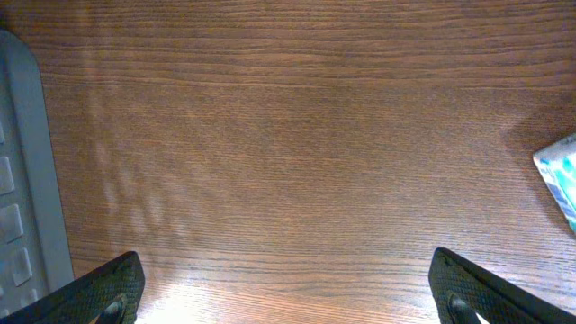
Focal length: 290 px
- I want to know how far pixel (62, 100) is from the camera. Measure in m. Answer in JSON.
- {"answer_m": 0.247}
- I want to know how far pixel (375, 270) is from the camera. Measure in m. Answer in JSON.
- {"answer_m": 0.230}
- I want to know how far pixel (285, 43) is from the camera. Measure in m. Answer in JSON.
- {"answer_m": 0.207}
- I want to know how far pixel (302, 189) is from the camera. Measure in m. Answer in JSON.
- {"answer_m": 0.227}
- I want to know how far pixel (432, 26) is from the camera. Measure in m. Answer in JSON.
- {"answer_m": 0.189}
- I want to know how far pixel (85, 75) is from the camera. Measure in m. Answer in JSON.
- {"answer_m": 0.239}
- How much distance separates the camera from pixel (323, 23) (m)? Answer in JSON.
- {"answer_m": 0.200}
